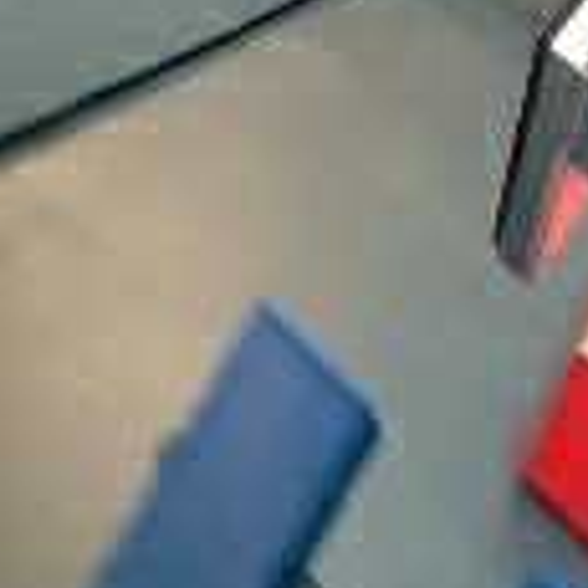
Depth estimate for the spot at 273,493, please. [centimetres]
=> 16.4 centimetres
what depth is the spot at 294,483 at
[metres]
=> 0.164 metres
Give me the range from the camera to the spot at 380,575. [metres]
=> 0.259 metres
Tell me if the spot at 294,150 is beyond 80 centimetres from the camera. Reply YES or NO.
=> NO
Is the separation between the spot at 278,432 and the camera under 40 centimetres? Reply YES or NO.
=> YES
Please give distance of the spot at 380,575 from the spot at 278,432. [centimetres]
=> 10.7 centimetres
